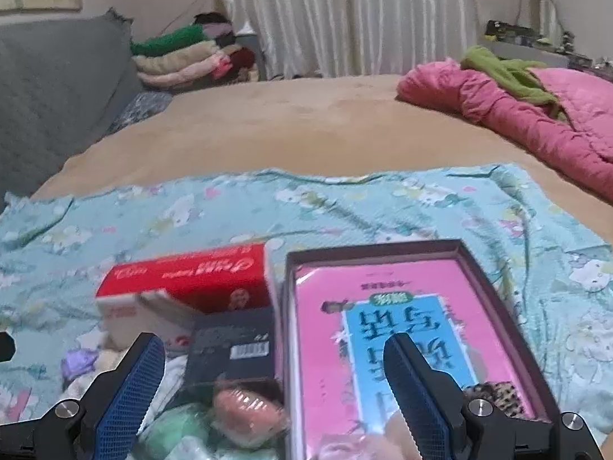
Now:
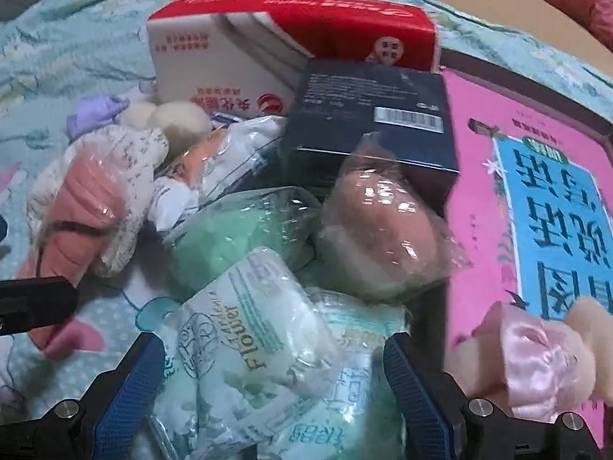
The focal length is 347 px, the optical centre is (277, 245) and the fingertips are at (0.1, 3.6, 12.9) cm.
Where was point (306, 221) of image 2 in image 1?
[205, 419]
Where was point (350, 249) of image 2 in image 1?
[226, 431]
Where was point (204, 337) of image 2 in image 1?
out of view
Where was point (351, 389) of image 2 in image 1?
out of view
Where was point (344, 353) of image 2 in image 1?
out of view
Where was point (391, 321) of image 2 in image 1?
[265, 458]
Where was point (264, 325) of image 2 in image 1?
out of view
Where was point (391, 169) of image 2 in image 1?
[239, 386]
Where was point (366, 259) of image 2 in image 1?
[235, 434]
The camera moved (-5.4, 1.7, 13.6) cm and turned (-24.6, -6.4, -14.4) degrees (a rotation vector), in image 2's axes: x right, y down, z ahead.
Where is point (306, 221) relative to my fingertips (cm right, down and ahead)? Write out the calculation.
Match in image 1: (205, 419)
Lens distortion: too large to triangulate
Estimated depth ≈ 13.5 cm
Right of the camera = (x - centre x) × depth / focal length = (306 - 277) × 13.5 / 347 = 1.1 cm
Down from the camera = (y - centre y) × depth / focal length = (221 - 245) × 13.5 / 347 = -0.9 cm
From the fingertips = (right, down, depth) - fingertips = (1.1, -0.9, 13.5) - (0.1, 3.6, 12.9) = (1.0, -4.5, 0.6) cm
Between the fingers? no
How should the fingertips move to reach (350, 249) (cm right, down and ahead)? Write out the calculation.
Match in image 1: (226, 431)
Lens distortion: too large to triangulate
Estimated depth ≈ 12.2 cm
Right of the camera = (x - centre x) × depth / focal length = (350 - 277) × 12.2 / 347 = 2.6 cm
Down from the camera = (y - centre y) × depth / focal length = (249 - 245) × 12.2 / 347 = 0.1 cm
From the fingertips = (right, down, depth) - fingertips = (2.6, 0.1, 12.2) - (0.1, 3.6, 12.9) = (2.5, -3.5, -0.7) cm
Between the fingers? no
